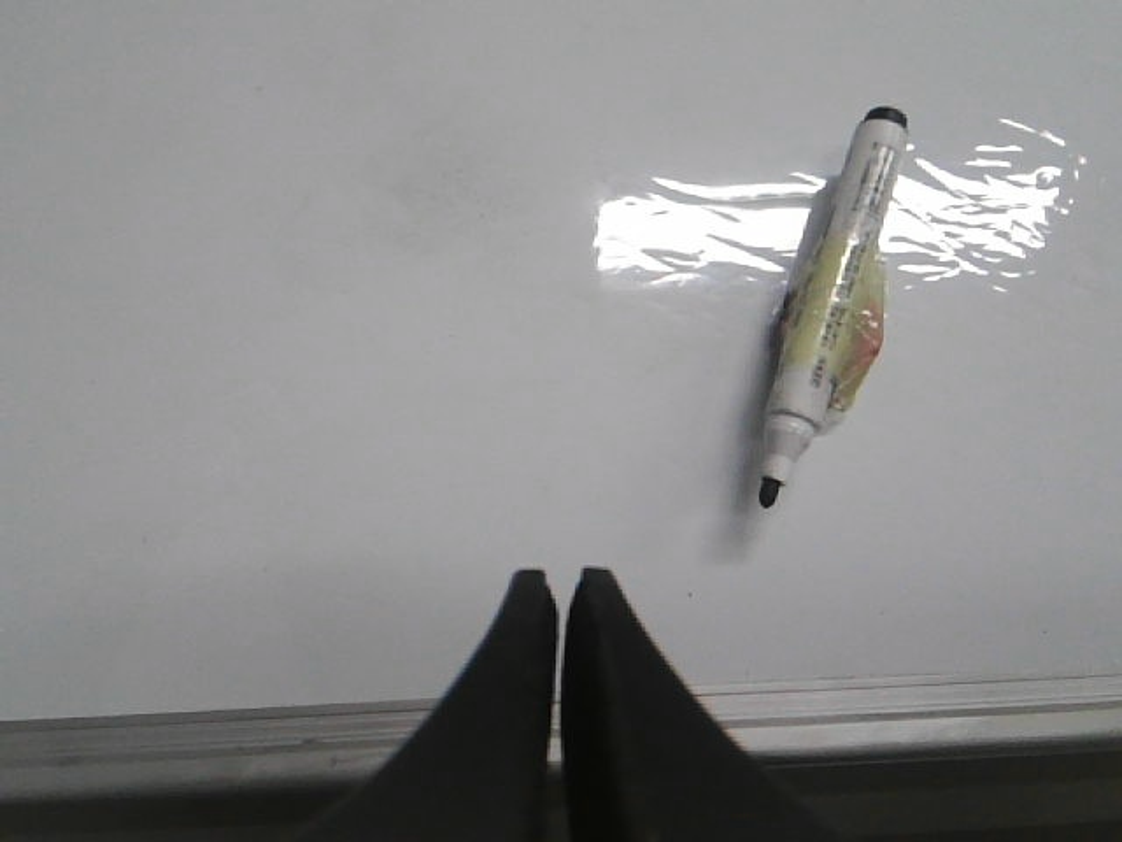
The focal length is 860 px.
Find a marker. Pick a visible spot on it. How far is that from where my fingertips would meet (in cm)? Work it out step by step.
Where the fingertips would meet: at (559, 632), depth ≈ 11.6 cm
Marker: at (835, 311), depth ≈ 24.1 cm
Forward = object depth - fingertip depth = 24.1 - 11.6 = 12.5 cm
Right of the fingertips ≈ 7.6 cm
Down from the fingertips ≈ -5.4 cm
Straight-line distance = √(forward² + right² + down²) = √(12.5² + 7.6² + (-5.4)²) = 15.6 cm
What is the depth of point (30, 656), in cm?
23.3
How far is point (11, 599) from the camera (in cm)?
23.7
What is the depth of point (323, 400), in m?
0.256
